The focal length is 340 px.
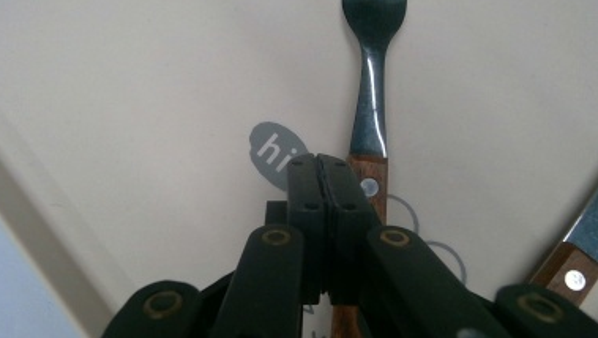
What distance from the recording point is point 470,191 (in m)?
0.118

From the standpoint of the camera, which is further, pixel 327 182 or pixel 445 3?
pixel 445 3

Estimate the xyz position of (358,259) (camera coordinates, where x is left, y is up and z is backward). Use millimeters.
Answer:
(-13, -20, -76)

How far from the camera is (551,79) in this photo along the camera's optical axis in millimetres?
124

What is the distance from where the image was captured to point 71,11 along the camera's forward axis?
131 mm

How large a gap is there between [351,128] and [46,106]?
0.114 meters

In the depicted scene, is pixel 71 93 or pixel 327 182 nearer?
pixel 327 182

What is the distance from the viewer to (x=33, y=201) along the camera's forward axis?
0.119 metres

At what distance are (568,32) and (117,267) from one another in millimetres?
180

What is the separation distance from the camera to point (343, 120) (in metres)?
0.123

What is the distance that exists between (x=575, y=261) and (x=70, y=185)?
0.555 ft

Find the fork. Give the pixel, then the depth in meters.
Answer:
(370,105), 0.122 meters

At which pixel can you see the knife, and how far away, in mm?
(590, 239), 110 mm

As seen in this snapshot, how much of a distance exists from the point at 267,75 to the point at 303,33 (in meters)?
0.021

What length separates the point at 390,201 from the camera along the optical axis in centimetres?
11.8

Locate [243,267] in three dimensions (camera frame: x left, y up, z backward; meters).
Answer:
(0.010, -0.018, -0.062)

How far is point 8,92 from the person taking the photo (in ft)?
0.416

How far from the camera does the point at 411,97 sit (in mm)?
124
